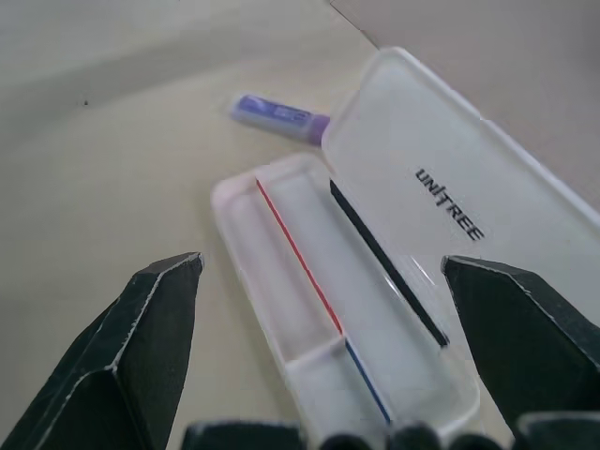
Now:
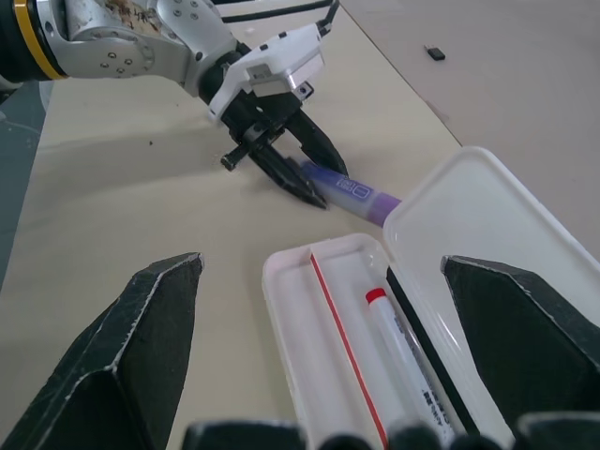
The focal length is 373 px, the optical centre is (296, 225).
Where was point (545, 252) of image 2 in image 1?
[461, 133]
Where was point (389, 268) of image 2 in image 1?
[331, 181]
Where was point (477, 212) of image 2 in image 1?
[402, 110]
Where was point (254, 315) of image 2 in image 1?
[208, 244]
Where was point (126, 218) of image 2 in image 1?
[68, 176]
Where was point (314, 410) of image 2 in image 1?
[274, 316]
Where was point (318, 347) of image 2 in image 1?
[272, 263]
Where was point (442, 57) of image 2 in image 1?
out of view
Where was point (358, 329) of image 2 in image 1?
[309, 241]
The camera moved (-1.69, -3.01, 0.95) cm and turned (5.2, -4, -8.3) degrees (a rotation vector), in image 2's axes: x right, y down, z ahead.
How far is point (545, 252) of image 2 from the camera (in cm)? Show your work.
Match in image 1: (461, 133)
Lens distortion: small
Corrected for the turn = (461, 133) rotated by (-5.2, 4, 8.3) degrees = (500, 193)
Shift in y = 193 − 252 = -59 px
Pixels from centre = 193 − 225 = -32 px
Depth = (focal length × move down − pixels from centre × move ahead) ÷ shift = (373 × (-3.01) − (-32) × 0.95) ÷ (-59) = (-1122.73 − (-30.4)) ÷ (-59) = -1092.33 ÷ (-59) = 18.5 cm
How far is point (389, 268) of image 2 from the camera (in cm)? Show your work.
Match in image 1: (331, 181)
Lens distortion: small
Corrected for the turn = (331, 181) rotated by (-5.2, 4, 8.3) degrees = (361, 222)
Shift in y = 222 − 268 = -46 px
Pixels from centre = 222 − 225 = -3 px
Depth = (focal length × move down − pixels from centre × move ahead) ÷ shift = (373 × (-3.01) − (-3) × 0.95) ÷ (-46) = (-1122.73 − (-2.85)) ÷ (-46) = -1119.88 ÷ (-46) = 24.3 cm
